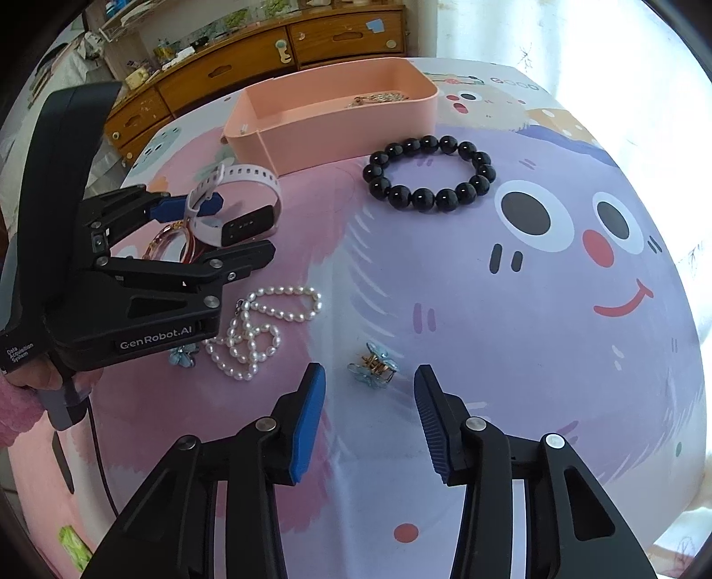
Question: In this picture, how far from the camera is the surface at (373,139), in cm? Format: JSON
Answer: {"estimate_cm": 18.2}

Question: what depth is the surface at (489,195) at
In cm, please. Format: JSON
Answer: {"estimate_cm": 17.1}

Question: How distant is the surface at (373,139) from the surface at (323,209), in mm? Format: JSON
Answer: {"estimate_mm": 71}

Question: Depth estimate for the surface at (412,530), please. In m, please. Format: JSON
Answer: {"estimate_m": 0.103}

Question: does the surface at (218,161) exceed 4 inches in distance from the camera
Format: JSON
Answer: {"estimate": true}

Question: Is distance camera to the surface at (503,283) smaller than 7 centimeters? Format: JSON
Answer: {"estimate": false}

